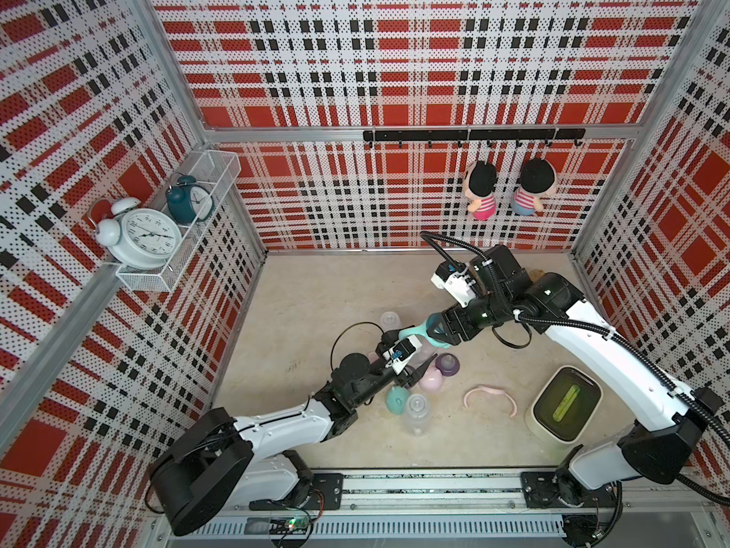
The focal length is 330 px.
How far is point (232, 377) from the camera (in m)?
0.935
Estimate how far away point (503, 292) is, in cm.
52.1
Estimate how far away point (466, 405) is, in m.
0.865
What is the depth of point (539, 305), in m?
0.476
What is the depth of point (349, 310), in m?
1.087
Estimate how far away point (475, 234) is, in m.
1.263
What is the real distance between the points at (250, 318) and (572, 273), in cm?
110.5
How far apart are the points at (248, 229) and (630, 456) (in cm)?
118.1
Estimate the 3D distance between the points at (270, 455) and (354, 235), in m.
0.866
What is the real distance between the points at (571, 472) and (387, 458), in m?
0.403
